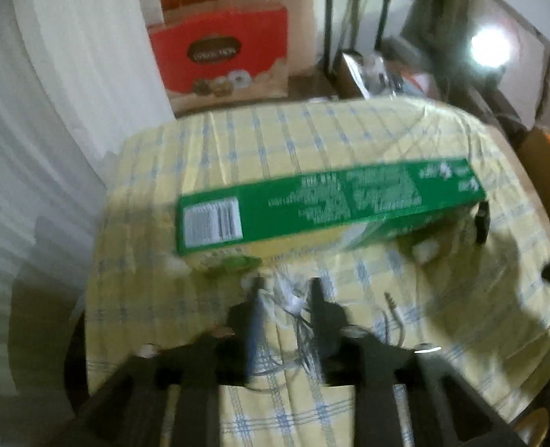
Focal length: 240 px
Operator: Need depth of point [262, 108] from the camera.
Robot: around 27.1 cm
Operator: the camera and point [462, 225] less than 30 cm apart? (yes/no)
Robot: yes
Operator: Find the distance between point [242, 324] and the camera.
Robot: around 8.5 cm
Operator: Depth estimate for point [353, 299], please.
Robot: around 16.7 cm
Operator: If I'm looking through this camera, how far away is point [218, 322]?
Robot: around 16.3 cm
Operator: What's the range from the camera to point [380, 57]?
Robot: around 53.6 cm
Operator: Camera distance of point [108, 385]?
Robot: around 4.9 cm
